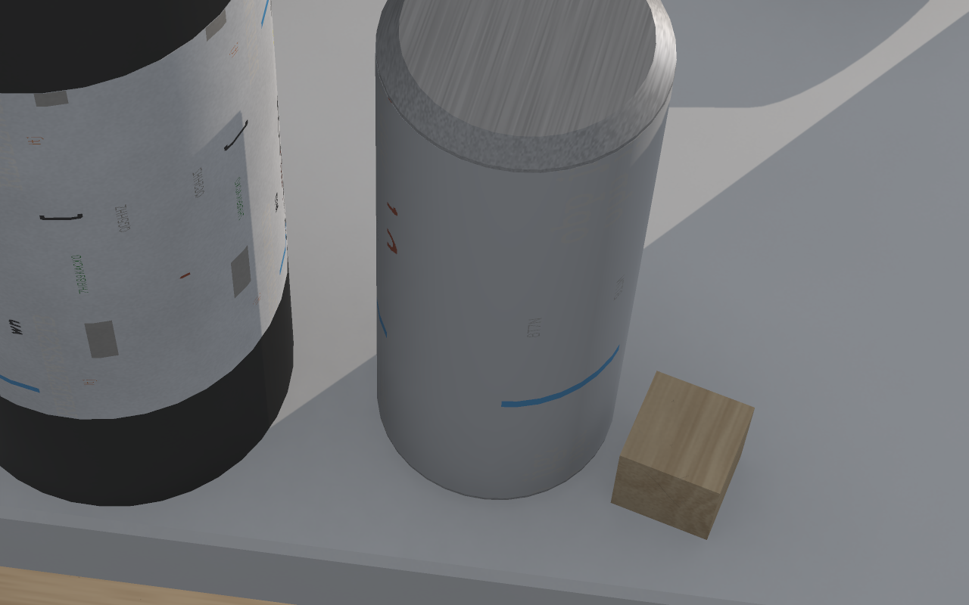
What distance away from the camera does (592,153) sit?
386 millimetres

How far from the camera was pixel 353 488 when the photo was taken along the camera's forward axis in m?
0.497

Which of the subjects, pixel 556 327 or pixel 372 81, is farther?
pixel 372 81

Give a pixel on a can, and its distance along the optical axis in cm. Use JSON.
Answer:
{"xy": [511, 228], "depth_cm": 40.0}

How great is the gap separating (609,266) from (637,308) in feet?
0.332

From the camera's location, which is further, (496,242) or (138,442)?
(138,442)

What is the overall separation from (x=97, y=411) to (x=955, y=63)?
0.238m

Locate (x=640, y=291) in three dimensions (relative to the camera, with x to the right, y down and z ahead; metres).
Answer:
(0.036, -0.003, 0.527)

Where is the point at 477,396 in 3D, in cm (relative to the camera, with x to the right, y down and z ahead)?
(-0.1, 1.9, 45.4)

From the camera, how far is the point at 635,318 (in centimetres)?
52.3

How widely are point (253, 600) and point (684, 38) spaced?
2.907 ft

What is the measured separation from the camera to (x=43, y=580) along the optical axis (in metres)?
1.396

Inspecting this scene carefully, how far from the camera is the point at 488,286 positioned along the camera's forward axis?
418mm

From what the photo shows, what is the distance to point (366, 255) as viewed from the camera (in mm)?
529

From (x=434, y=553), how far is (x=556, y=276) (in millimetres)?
98

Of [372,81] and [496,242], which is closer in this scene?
[496,242]

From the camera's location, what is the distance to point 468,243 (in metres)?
0.408

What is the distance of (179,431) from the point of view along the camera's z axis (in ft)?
1.546
